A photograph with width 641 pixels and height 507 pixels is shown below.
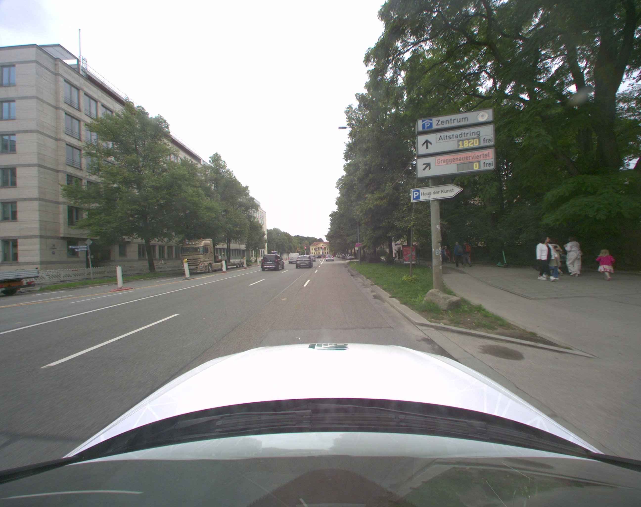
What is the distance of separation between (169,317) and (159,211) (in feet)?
73.7

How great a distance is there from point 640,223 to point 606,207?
1591mm

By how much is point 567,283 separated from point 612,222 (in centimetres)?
394

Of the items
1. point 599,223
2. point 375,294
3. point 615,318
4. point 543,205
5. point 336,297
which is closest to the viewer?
point 615,318

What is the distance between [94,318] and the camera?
20.1 ft

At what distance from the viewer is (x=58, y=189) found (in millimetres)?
22951

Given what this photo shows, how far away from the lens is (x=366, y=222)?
16.0m

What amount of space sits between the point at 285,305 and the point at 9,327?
621 cm

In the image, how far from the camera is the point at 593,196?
9.42 meters

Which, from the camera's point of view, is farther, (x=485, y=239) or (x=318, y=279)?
(x=485, y=239)

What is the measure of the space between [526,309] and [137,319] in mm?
9315

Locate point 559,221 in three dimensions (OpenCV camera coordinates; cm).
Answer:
(1057, -134, 1083)

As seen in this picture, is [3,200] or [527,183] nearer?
[527,183]

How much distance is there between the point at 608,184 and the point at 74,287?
29702mm

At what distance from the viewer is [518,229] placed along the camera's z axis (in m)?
15.7

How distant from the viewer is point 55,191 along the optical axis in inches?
895

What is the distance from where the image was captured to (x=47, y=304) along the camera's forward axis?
30.2 feet

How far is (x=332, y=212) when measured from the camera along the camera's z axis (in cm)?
3372

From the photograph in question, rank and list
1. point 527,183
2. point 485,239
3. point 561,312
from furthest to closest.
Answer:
1. point 485,239
2. point 527,183
3. point 561,312

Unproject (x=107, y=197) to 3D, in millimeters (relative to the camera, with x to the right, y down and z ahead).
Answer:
(-19979, -4983, 22056)

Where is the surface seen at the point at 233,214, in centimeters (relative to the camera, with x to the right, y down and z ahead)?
(-1399, -573, 3678)

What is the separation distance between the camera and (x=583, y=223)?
1053 centimetres

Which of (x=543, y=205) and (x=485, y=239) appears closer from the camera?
(x=543, y=205)
